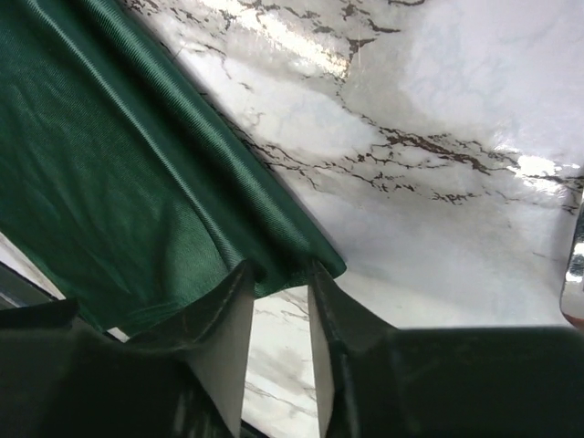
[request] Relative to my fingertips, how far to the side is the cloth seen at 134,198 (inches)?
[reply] For the cloth seen at 134,198: 2.9 in to the left.
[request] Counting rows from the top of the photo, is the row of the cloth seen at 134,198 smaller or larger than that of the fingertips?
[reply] The row number is smaller for the cloth seen at 134,198.
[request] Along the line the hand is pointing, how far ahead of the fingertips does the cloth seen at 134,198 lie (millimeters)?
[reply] Something like 43 mm.
